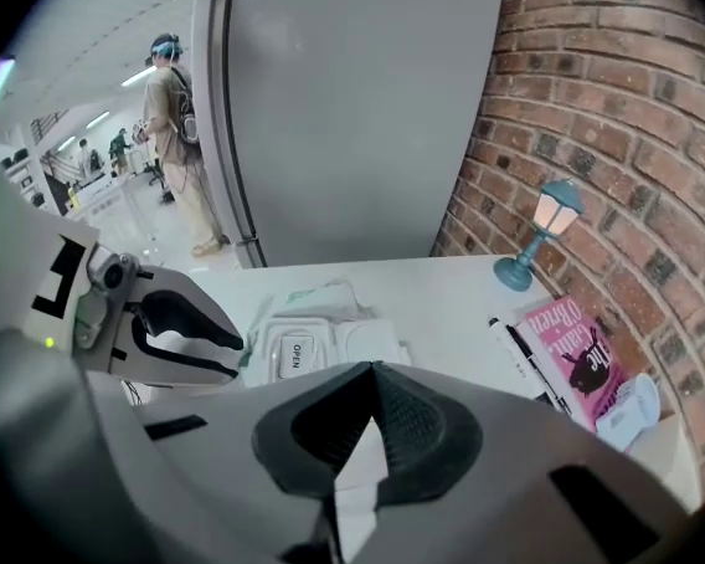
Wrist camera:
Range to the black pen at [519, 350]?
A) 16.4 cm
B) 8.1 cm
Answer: A)
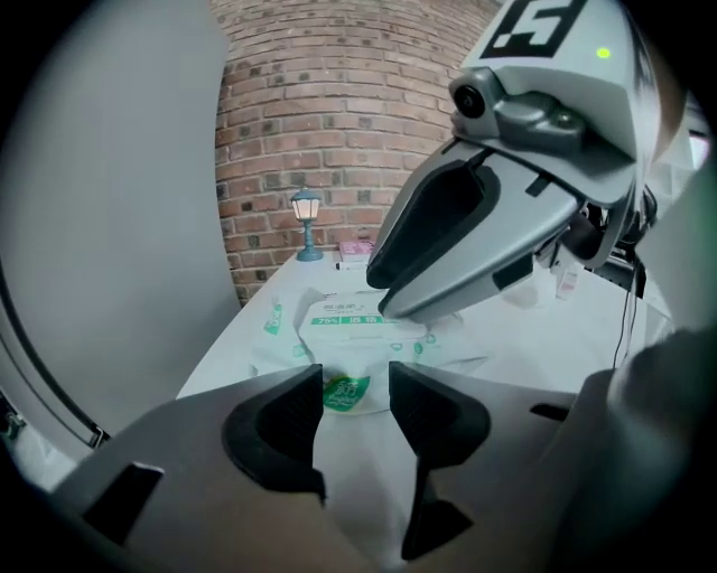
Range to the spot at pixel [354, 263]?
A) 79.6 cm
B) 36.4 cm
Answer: B)
